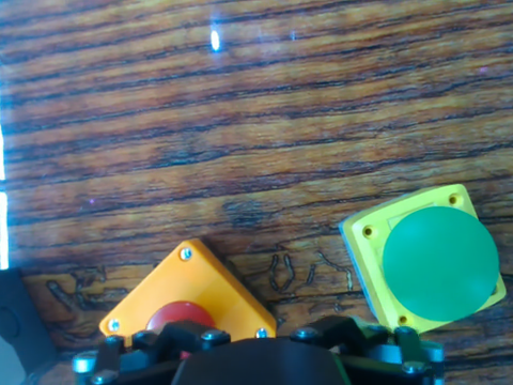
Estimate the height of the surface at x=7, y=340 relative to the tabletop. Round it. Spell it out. Five centimetres
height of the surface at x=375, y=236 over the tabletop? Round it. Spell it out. Seven centimetres
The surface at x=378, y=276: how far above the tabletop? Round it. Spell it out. Seven centimetres
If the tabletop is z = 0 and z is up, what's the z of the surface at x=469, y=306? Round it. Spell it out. Eight centimetres
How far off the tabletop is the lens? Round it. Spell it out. Thirty-five centimetres
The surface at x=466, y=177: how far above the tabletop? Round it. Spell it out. Zero centimetres
